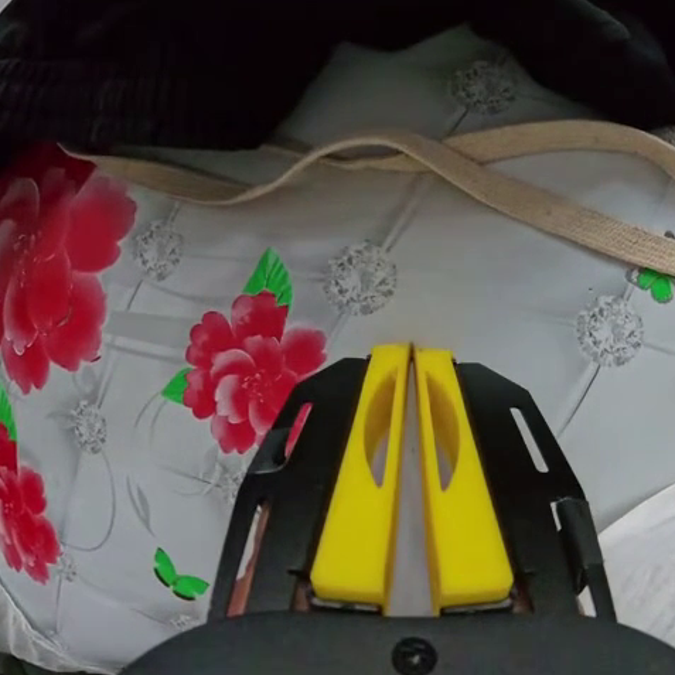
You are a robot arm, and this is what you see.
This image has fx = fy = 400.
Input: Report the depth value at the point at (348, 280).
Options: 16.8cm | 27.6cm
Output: 16.8cm
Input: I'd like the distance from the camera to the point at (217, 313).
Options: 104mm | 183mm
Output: 183mm
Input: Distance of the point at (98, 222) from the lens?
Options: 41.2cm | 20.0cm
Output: 20.0cm
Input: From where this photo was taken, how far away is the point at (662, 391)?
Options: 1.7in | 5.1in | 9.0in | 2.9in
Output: 5.1in
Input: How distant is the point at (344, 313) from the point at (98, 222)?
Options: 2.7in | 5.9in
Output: 5.9in
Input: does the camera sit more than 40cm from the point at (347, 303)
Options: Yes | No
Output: No
